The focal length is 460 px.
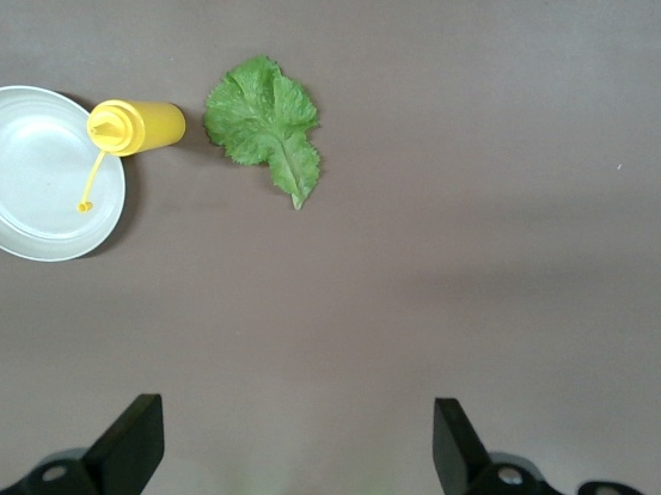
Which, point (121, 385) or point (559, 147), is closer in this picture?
point (559, 147)

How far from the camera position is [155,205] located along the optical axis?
1.813ft

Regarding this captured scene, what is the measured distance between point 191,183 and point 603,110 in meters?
0.485

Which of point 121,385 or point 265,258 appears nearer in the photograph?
point 265,258

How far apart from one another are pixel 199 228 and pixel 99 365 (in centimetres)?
23.7

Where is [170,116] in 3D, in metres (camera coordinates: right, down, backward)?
(-0.165, -0.135, -0.474)

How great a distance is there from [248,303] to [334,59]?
31.0 cm

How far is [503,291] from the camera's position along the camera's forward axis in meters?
0.587

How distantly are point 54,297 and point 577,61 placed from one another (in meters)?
0.688

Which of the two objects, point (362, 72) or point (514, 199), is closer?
point (362, 72)

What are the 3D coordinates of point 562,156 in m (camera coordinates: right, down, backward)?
(0.273, -0.108, -0.539)

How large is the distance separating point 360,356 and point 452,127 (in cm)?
31.2

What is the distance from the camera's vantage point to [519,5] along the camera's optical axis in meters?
0.492

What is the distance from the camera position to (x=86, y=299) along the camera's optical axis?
587mm

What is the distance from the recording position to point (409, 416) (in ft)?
2.100

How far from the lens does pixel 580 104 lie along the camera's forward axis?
522 millimetres

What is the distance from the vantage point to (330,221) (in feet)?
1.837

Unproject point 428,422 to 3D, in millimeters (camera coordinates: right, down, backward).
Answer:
(136, 243, -643)

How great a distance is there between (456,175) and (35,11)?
49.8 cm

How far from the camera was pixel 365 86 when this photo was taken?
0.516 metres

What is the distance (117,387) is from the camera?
0.624 meters
